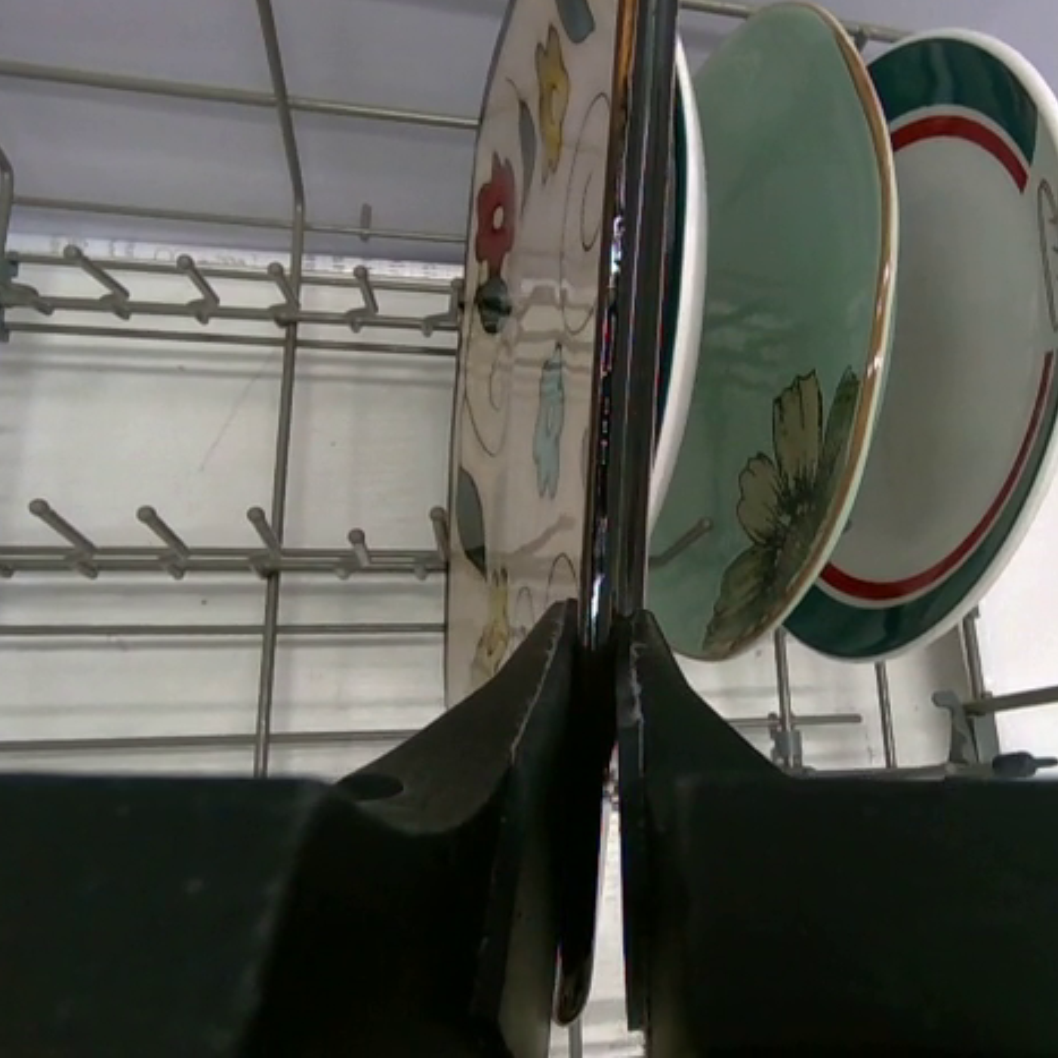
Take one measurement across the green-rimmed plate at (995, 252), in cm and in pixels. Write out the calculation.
Physical size ≈ 16.5 cm
Opposite edges: (912, 645), (1003, 45)
Apparent size = √((1003 - 912)² + (645 - 45)²) = 607 px
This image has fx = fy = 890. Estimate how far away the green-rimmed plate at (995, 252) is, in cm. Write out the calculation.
Depth = focal length · physical size / apparent size = 890 · 16.5 / 607 = 24.2 cm
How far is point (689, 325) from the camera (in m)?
0.181
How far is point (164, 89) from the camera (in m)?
0.310
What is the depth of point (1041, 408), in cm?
21.9
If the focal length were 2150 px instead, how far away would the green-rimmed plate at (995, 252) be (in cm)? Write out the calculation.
Depth = focal length · physical size / apparent size = 2150 · 16.5 / 607 = 58.4 cm
